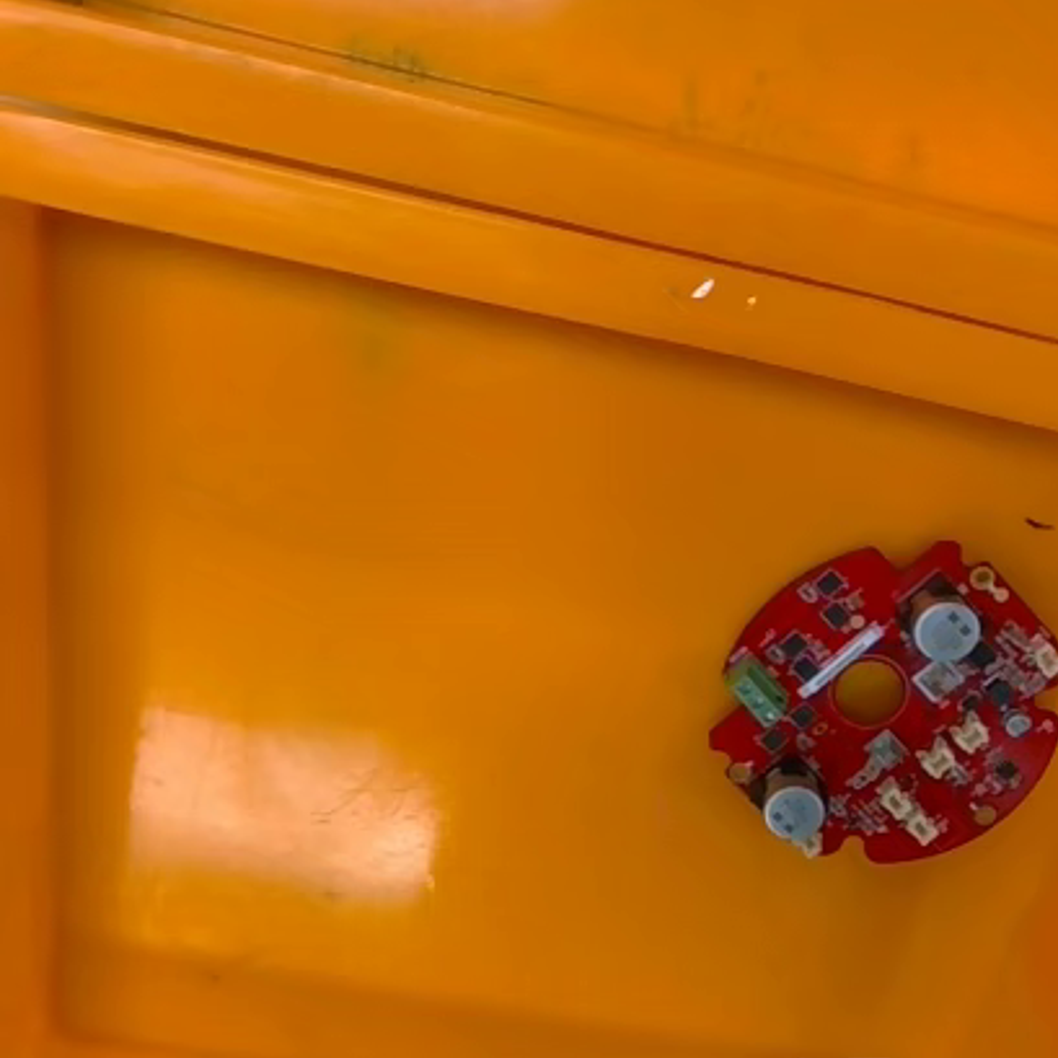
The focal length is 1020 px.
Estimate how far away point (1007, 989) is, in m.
0.324
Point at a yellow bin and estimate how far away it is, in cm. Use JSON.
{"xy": [412, 360], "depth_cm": 24.8}
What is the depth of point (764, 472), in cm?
26.0
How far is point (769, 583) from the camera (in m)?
0.272
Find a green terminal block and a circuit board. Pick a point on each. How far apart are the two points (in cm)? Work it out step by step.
Green terminal block: pixel (748, 681), depth ~ 26.4 cm
Circuit board: pixel (963, 728), depth ~ 27.3 cm
Gap in the image plane ~ 6.1 cm
Depth gap = 27.3 - 26.4 = 0.9 cm
Distance = sqrt(gap in the image plane**2 + depth gap**2) = sqrt(6.1**2 + 0.9**2) = 6.2 cm
